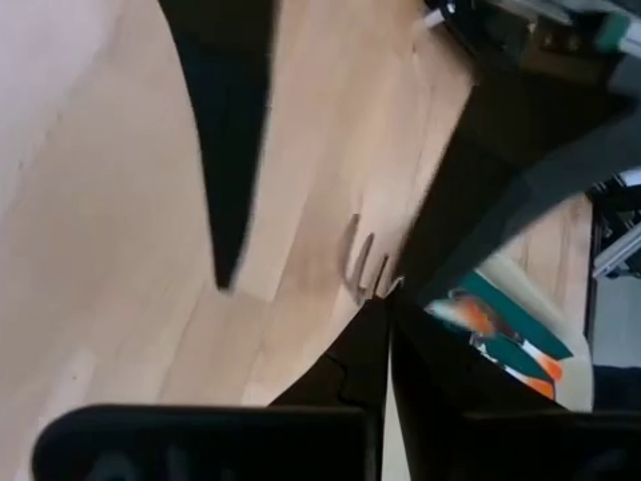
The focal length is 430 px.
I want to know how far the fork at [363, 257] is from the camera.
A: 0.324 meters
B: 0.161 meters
A
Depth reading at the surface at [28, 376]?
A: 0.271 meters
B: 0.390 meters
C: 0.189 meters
C
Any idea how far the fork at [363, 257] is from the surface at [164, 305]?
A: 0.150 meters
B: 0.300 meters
A
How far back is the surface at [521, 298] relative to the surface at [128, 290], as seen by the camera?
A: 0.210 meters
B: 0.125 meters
A
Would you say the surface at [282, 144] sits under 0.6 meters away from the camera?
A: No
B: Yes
B
